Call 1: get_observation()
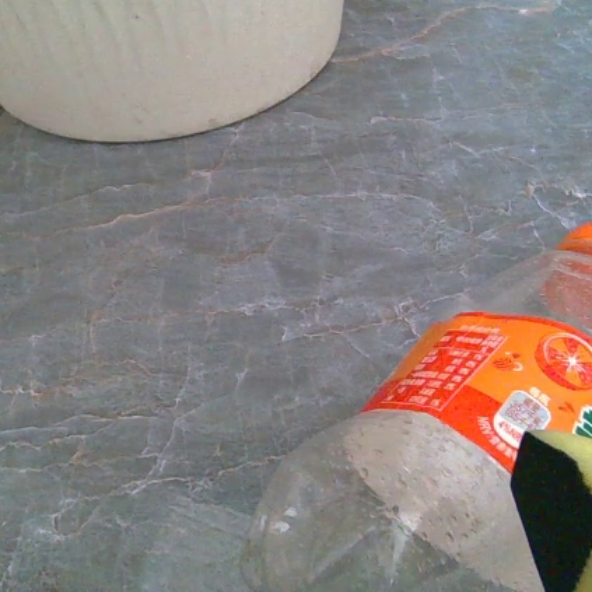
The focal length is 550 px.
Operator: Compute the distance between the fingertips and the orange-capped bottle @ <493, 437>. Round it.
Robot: Around 5 cm
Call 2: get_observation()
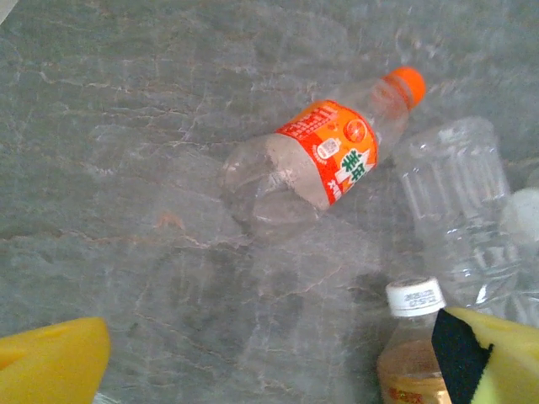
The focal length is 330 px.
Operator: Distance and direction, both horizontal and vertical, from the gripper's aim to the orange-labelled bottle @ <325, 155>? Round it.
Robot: 3 cm right, 2 cm up
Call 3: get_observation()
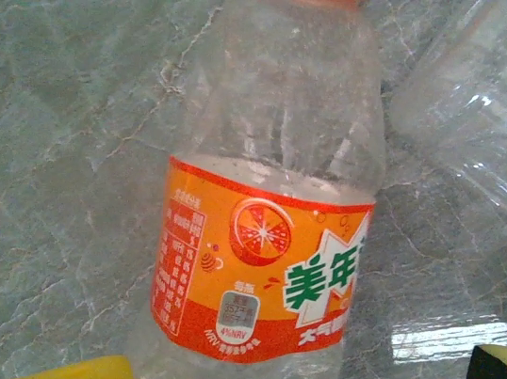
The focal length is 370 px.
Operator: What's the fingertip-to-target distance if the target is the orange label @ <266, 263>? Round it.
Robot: Around 3 cm
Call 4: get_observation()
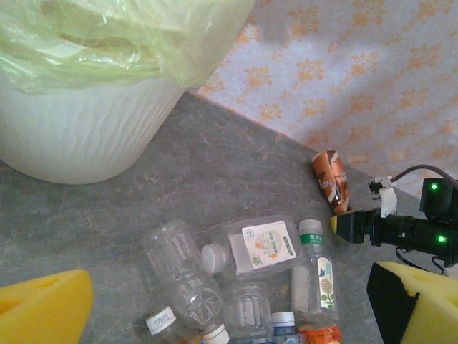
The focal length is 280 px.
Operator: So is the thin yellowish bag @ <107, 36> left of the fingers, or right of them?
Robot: Left
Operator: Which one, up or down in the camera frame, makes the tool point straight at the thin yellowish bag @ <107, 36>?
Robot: Up
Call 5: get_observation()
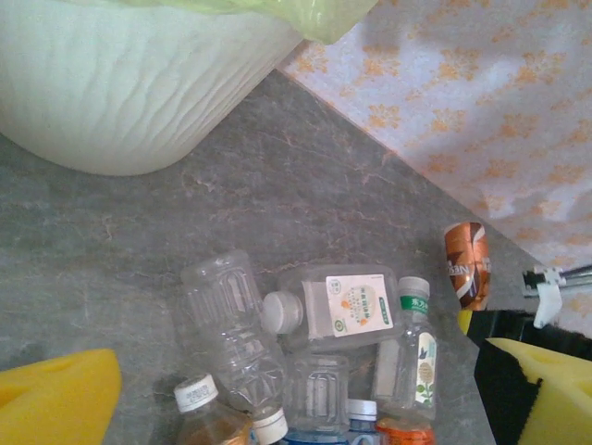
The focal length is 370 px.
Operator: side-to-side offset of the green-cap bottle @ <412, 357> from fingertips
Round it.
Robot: 13 cm right
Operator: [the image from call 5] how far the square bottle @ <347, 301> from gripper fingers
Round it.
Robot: Around 29 cm
